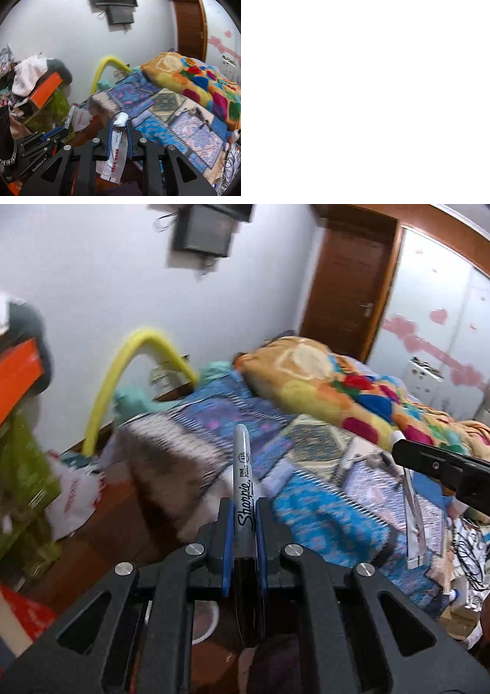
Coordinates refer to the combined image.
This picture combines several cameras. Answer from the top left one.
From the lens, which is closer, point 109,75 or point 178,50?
point 109,75

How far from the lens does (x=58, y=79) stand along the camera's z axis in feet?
1.79

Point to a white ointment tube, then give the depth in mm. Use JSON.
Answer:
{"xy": [117, 144], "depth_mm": 113}

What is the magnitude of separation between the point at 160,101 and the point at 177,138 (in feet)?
0.80

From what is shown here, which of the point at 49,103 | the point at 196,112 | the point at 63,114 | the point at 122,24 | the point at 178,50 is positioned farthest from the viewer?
the point at 178,50

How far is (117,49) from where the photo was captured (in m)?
1.19

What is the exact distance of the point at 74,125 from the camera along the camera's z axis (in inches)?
37.12

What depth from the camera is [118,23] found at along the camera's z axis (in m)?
0.91

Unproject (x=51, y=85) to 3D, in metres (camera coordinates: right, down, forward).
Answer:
(-0.435, -0.096, 0.494)

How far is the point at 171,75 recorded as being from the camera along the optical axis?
584 millimetres

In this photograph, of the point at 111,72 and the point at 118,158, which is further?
the point at 111,72

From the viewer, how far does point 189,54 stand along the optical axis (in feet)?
6.09

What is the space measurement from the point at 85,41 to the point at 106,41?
0.28 meters

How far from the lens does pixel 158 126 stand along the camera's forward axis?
1.255 feet

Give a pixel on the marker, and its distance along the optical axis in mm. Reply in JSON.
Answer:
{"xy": [69, 117], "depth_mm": 177}

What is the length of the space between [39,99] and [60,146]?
44.3 cm

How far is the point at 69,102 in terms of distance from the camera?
3.653 feet

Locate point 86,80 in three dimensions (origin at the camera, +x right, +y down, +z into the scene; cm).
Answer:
(-40.1, -25.2, 113.7)

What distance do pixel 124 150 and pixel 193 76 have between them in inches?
29.94
